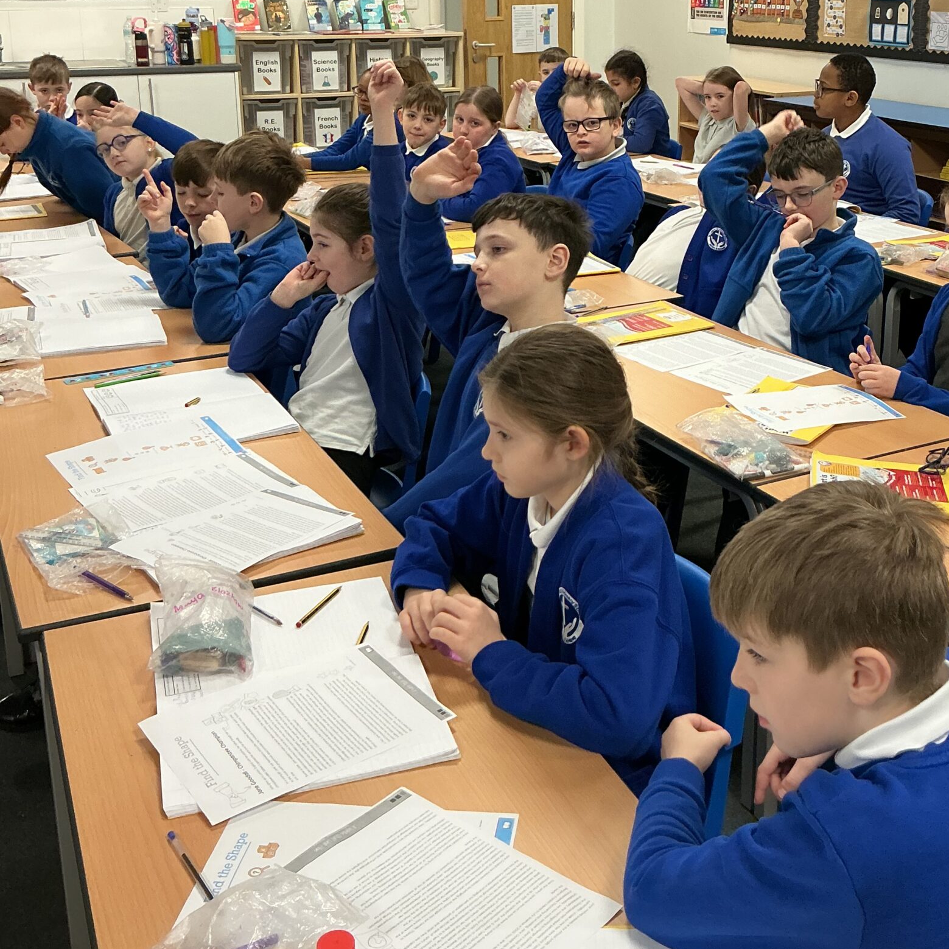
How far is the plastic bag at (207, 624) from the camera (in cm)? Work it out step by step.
Endpoints: (198, 560), (198, 674)
Actual span ≈ 14.2 cm
Span in the image = 674 - 560 = 114 px
Focal length ≈ 1310 px
Depth = focal length * actual span / span in the image = 1310 * 14.2 / 114 = 163.2 cm
